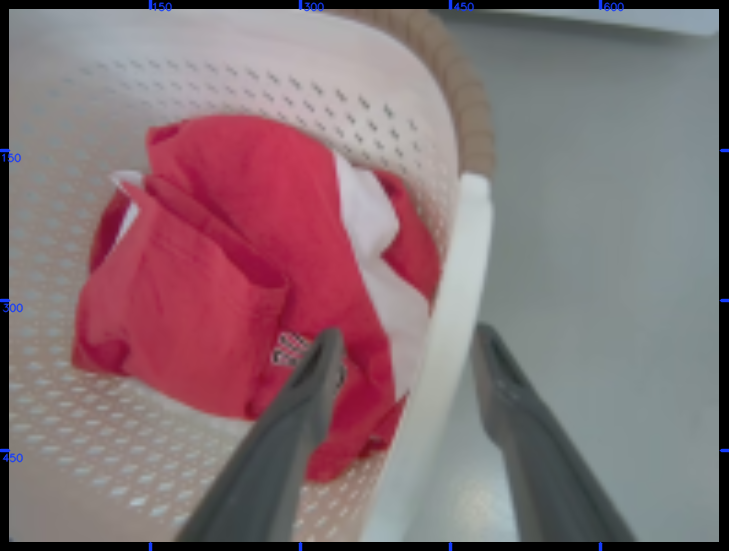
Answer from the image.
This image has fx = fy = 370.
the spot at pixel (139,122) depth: 23.2 cm.
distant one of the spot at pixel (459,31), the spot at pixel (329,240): The spot at pixel (459,31).
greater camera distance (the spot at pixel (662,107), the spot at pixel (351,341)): The spot at pixel (662,107).
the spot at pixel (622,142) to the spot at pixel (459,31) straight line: 14.1 cm.
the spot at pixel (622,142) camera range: 22.7 cm.
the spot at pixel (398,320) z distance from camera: 17.7 cm.
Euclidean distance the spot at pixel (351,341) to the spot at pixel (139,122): 18.9 cm.
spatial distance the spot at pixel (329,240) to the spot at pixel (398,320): 5.2 cm.
